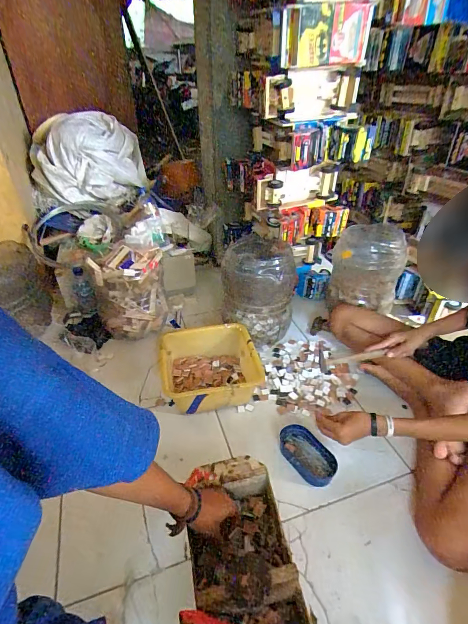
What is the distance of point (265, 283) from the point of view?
39.95 inches

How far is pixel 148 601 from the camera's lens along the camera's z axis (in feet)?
2.07

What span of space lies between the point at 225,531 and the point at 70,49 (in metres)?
1.59

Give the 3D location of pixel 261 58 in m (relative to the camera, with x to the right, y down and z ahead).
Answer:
(0.078, -0.728, 0.981)

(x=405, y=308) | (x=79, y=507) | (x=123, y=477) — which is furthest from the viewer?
(x=405, y=308)

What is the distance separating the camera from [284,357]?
1.12m

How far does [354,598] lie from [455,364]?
1.887 ft

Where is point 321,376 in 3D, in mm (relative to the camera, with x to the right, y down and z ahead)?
(269, 198, 1046)

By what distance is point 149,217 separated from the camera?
1252 millimetres

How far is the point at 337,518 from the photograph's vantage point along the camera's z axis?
726 mm

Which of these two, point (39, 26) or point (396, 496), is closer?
point (396, 496)

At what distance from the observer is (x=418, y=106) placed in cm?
134.2

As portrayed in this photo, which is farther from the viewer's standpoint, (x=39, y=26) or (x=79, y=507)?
(x=39, y=26)

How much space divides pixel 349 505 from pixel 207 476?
0.34 m

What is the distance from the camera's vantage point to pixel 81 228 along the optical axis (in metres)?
1.35

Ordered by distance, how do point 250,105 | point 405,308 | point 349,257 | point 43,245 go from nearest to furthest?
point 250,105, point 349,257, point 43,245, point 405,308

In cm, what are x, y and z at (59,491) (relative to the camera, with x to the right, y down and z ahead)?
(-16.4, 16.9, 32.1)

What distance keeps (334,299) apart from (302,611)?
0.90 metres

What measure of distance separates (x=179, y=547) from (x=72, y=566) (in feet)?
0.66

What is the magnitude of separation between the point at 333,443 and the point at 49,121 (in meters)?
1.55

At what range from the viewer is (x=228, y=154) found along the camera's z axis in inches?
52.17

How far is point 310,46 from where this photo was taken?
3.058 feet
